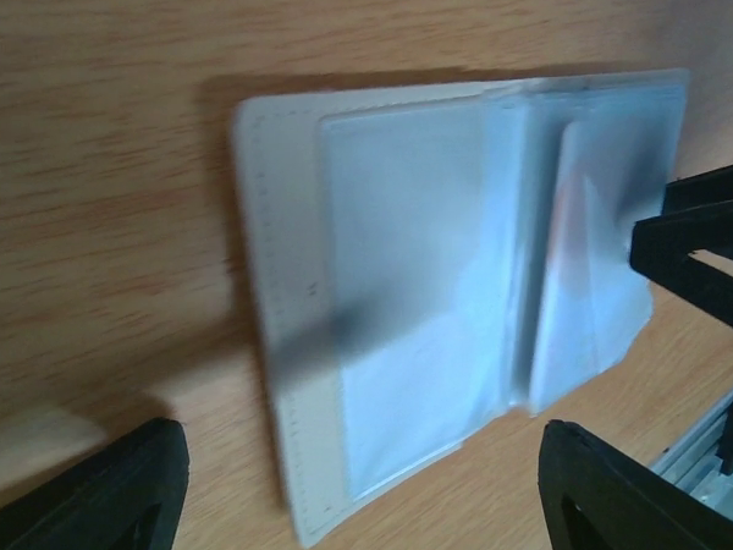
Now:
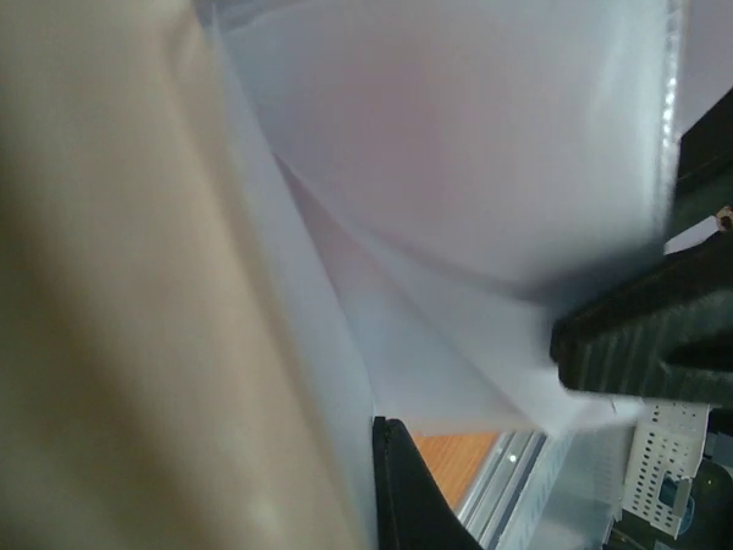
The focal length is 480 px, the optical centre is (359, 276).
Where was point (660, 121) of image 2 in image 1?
moved
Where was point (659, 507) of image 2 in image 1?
out of view
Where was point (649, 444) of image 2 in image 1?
out of view
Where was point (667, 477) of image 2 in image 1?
out of view
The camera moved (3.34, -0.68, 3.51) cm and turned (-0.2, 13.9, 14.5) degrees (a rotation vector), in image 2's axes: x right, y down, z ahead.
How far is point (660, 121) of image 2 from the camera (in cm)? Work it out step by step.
Match in image 1: it moved, so can't triangulate
Depth by eye ~ 6.5 cm
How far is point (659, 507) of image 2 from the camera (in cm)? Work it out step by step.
Match in image 1: out of view, so can't triangulate
Depth by eye ~ 72.7 cm
